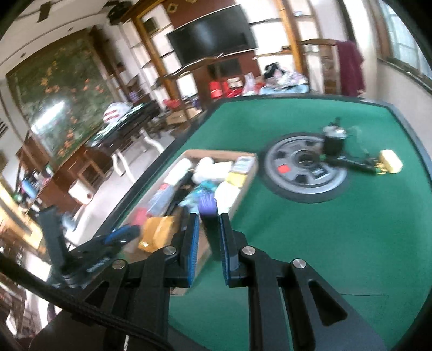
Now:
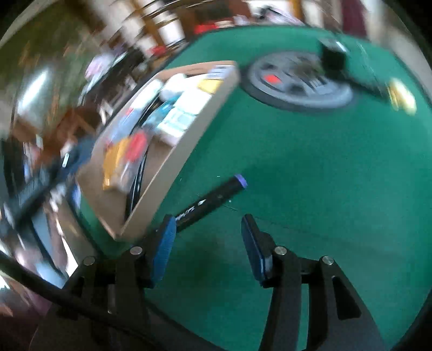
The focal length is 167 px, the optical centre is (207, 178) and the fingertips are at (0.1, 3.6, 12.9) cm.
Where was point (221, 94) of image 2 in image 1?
[245, 187]
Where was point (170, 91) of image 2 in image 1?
[202, 176]
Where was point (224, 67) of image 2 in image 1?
[247, 159]
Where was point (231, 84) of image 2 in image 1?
[252, 175]
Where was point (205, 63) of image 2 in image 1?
[229, 151]
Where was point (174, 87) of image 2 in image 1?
[204, 172]
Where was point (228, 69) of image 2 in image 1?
[251, 162]
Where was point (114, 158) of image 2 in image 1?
[154, 228]
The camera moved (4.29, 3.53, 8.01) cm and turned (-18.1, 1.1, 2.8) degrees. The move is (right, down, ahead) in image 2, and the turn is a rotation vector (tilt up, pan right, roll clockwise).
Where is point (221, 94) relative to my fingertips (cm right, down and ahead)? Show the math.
Same point in image 1: (245, 187)
Lens distortion: too large to triangulate
Depth ≈ 22.6 cm
Right of the camera ≈ 2.0 cm
Down from the camera ≈ -12.5 cm
Offset = (right, down, depth) − fingertips = (2.0, -12.5, 22.6) − (0.1, 3.6, 12.9) = (1.9, -16.1, 9.7) cm
Between the fingers? no
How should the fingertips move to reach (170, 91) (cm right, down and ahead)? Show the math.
Same point in image 1: (202, 176)
Lens distortion: too large to triangulate
Depth ≈ 25.2 cm
Right of the camera ≈ -6.3 cm
Down from the camera ≈ -14.7 cm
Offset = (right, down, depth) − fingertips = (-6.3, -14.7, 25.2) − (0.1, 3.6, 12.9) = (-6.4, -18.3, 12.3) cm
Between the fingers? no
